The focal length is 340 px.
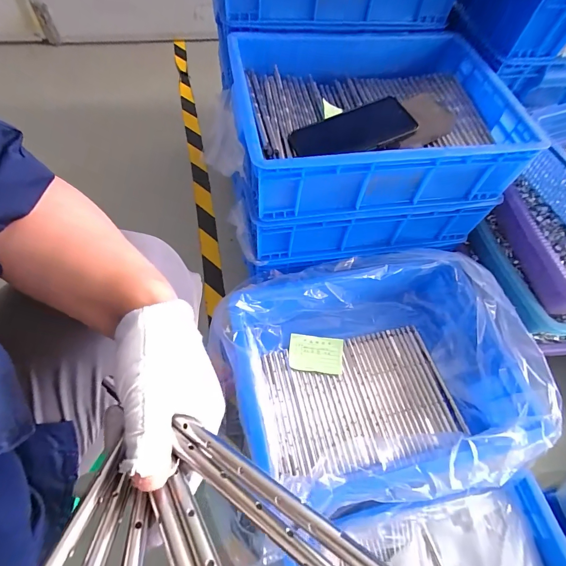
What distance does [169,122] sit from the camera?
4.162 ft

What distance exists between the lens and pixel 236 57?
53.1cm

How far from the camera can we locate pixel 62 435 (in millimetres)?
311

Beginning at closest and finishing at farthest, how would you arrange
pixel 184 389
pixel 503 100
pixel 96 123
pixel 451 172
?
pixel 184 389
pixel 451 172
pixel 503 100
pixel 96 123

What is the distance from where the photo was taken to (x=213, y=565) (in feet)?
0.500

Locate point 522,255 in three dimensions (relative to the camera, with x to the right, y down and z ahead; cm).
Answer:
(45.6, -5.1, 64.6)

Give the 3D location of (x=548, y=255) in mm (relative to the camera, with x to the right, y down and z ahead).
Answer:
(445, -46, 570)

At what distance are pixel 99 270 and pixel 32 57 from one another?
1519 millimetres

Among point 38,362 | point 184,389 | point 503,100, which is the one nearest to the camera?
point 184,389

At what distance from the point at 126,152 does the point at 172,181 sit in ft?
0.756

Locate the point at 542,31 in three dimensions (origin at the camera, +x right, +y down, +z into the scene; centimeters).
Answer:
(40.0, -38.8, 52.3)

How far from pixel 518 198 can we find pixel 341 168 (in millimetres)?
387

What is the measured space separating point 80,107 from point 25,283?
4.693ft

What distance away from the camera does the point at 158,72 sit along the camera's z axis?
1.192m

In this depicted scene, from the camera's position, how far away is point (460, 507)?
528 millimetres

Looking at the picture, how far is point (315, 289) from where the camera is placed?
0.560m

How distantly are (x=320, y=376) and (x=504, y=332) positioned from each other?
0.292 meters

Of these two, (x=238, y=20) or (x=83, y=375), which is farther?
(x=238, y=20)

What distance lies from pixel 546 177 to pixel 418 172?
11.02 inches

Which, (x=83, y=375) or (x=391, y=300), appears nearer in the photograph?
(x=83, y=375)

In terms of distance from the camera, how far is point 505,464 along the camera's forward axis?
0.455 metres

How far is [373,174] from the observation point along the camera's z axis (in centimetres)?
44.7

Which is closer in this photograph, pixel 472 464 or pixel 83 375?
pixel 83 375
